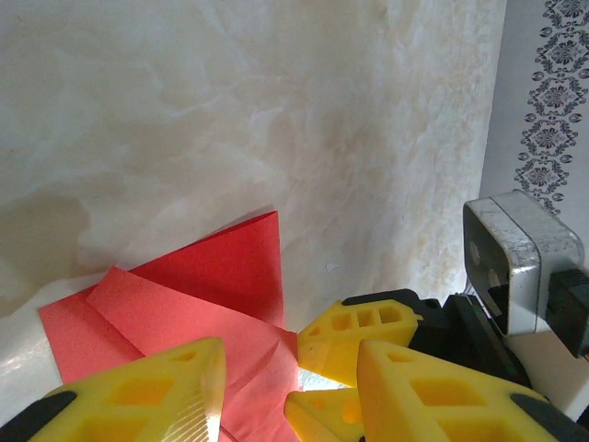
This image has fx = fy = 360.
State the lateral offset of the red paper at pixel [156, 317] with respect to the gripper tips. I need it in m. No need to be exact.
0.05 m left

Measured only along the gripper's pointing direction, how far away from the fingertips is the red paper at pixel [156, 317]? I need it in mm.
25 mm

